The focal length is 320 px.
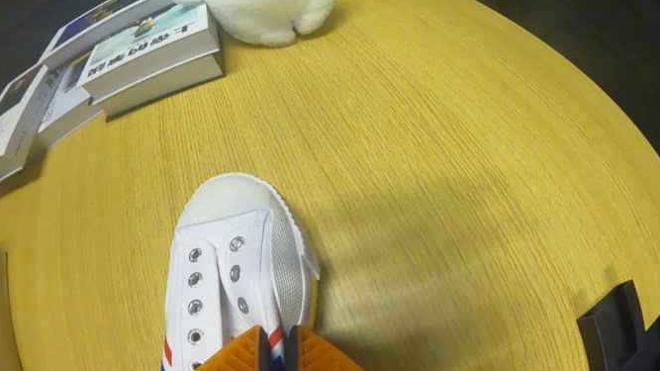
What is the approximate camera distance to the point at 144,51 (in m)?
0.274

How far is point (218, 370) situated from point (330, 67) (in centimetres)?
31.0

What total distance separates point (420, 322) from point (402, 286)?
1.18 inches

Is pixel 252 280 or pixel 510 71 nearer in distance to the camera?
pixel 252 280

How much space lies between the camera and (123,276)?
0.225 m

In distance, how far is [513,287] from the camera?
0.188 m

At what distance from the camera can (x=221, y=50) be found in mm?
348

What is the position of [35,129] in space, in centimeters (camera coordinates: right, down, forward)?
(-39.8, -10.1, 30.4)

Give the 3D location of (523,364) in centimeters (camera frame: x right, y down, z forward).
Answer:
(13.9, 13.2, 15.7)

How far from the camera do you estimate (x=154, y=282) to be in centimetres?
22.0

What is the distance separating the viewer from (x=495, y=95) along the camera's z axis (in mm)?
276

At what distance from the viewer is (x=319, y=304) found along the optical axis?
19.9cm

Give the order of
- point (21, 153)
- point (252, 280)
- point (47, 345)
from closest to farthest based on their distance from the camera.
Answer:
point (252, 280), point (47, 345), point (21, 153)

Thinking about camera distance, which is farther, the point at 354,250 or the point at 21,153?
the point at 21,153

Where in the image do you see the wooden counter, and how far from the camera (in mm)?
(478, 163), 242 mm

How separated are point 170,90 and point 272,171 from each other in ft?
0.614

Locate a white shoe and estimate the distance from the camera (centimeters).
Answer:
(231,272), 15.7 centimeters

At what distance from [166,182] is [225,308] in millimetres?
173

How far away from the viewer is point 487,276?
196 mm
